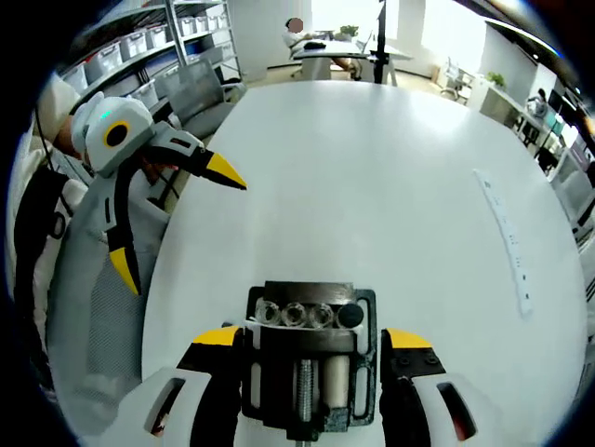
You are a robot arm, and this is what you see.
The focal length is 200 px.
the vials z distance from camera: 15.6 centimeters
the seated stopper depth value: 13.7 centimeters
the seated stopper grasp width: 1.9 centimeters
